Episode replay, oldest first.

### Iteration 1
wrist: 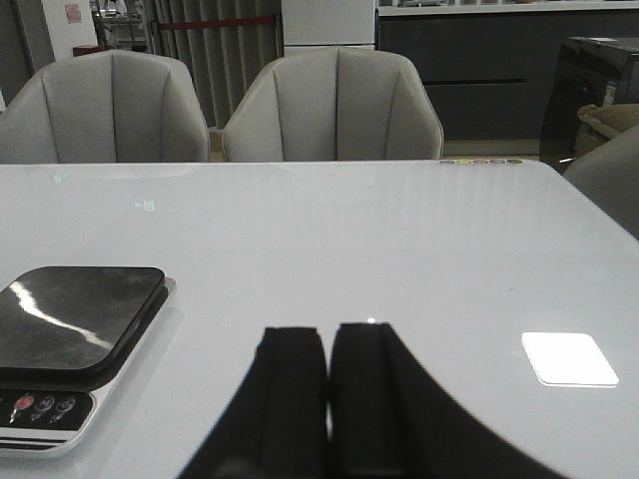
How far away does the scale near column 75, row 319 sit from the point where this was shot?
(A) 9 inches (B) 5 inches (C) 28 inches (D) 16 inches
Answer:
(D) 16 inches

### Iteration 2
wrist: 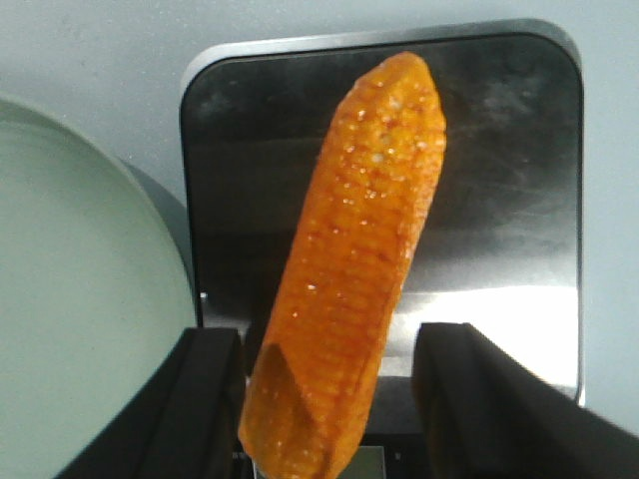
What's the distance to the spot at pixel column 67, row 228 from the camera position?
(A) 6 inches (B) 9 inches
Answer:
(B) 9 inches
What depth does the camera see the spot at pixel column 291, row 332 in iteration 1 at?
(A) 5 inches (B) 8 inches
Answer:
(A) 5 inches
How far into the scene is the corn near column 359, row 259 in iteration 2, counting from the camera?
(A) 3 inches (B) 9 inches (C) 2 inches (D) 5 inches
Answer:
(D) 5 inches
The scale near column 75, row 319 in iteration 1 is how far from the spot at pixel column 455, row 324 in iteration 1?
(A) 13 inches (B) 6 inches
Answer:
(A) 13 inches
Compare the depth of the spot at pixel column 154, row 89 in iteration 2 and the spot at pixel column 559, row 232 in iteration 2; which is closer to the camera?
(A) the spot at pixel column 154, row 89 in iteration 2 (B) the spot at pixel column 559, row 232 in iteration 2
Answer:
(B) the spot at pixel column 559, row 232 in iteration 2
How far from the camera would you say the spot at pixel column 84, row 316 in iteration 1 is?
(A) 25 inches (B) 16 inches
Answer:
(B) 16 inches
